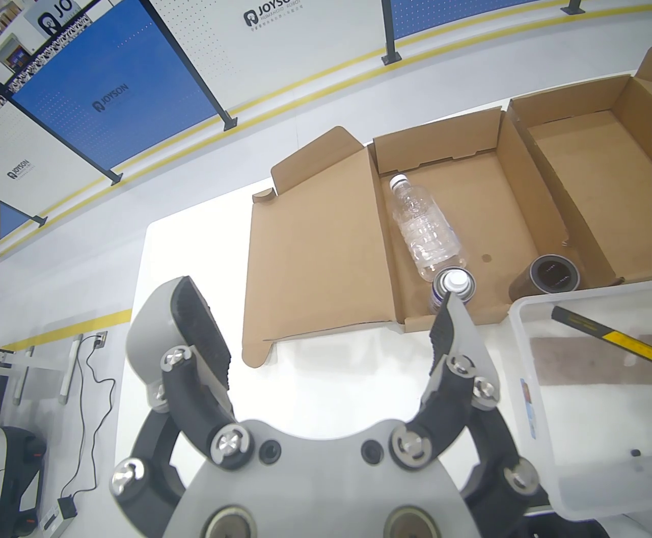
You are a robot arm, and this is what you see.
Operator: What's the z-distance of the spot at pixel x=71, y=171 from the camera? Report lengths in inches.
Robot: Around 97.8 inches.
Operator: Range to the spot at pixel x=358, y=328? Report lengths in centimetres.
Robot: Estimated at 37.7 centimetres.
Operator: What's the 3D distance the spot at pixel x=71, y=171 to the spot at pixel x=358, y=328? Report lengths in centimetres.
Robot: Straight line: 373.2 centimetres.
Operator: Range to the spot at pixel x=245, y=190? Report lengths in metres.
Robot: Somewhere near 0.569 metres.
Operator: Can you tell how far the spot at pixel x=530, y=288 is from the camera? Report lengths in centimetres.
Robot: The spot at pixel x=530, y=288 sits about 28.1 centimetres away.
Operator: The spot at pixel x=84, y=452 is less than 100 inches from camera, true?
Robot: Yes.
